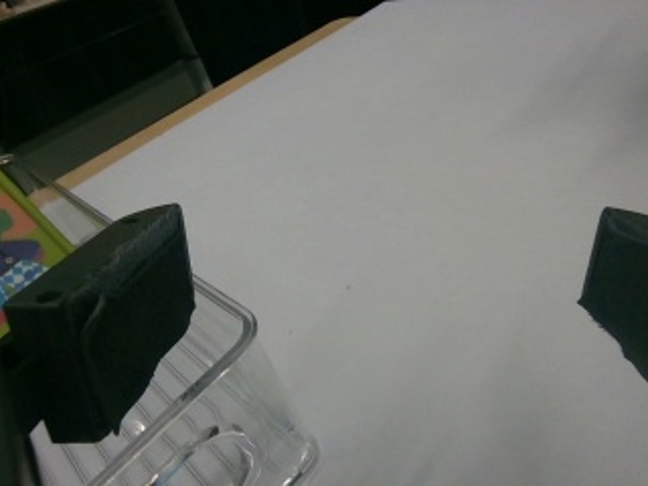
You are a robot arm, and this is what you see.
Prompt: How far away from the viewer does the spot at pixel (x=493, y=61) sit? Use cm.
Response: Approx. 39 cm.

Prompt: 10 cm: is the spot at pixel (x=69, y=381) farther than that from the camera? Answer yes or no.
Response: No.

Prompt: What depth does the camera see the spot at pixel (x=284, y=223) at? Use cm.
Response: Approx. 28 cm.

